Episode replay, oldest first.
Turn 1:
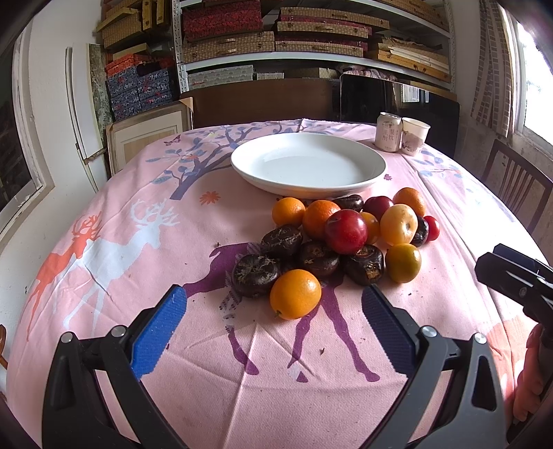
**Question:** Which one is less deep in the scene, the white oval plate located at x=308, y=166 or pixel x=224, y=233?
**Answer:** The closer one is pixel x=224, y=233.

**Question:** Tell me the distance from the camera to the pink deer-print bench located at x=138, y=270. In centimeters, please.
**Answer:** It's about 19.6 cm away.

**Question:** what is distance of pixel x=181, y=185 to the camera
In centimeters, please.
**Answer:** Looks like 33.6 cm.

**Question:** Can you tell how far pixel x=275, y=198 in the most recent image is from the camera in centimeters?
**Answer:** The camera is 29.0 cm from pixel x=275, y=198 in the most recent image.

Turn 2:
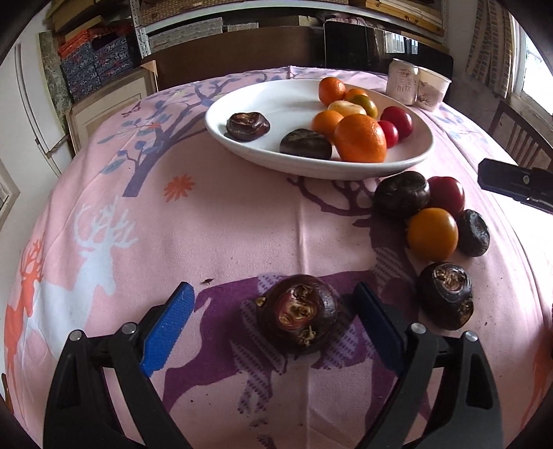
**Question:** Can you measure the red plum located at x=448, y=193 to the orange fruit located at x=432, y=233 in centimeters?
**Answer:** About 4.5 cm apart.

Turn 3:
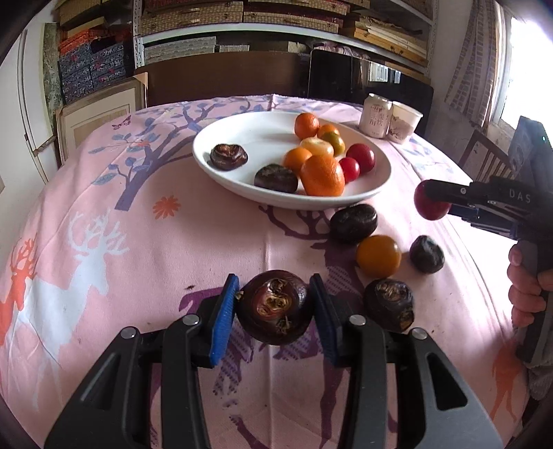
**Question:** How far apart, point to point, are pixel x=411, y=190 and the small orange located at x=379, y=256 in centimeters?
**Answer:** Around 18.6 cm.

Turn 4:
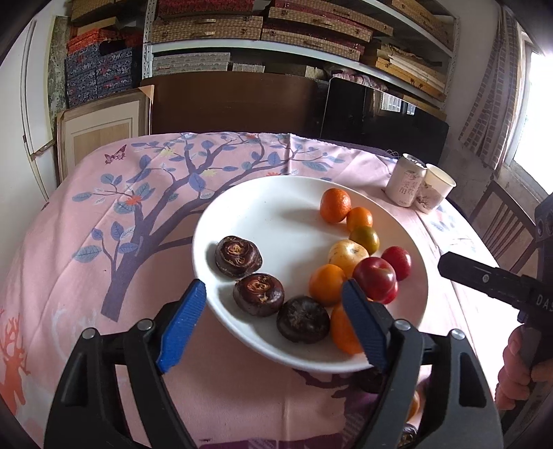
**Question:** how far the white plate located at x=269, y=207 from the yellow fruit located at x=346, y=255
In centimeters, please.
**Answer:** About 12.2 cm apart.

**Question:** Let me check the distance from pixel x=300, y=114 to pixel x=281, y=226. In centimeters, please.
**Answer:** Around 93.0 cm, point to point.

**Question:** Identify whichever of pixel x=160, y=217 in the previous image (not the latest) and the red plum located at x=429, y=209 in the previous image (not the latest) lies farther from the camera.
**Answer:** Pixel x=160, y=217 in the previous image (not the latest), it's more distant.

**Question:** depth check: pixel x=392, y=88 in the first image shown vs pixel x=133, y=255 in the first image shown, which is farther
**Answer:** Pixel x=392, y=88 in the first image shown is the farther one.

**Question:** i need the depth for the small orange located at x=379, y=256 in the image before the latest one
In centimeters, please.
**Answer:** It's roughly 14.8 cm from the lens.

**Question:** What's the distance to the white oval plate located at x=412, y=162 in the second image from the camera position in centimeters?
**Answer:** The depth is 13.1 cm.

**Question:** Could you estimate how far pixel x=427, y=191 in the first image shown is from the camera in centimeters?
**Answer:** That's 30.2 cm.

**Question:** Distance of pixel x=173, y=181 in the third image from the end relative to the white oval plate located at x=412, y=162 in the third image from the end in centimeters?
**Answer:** Approximately 20.6 cm.

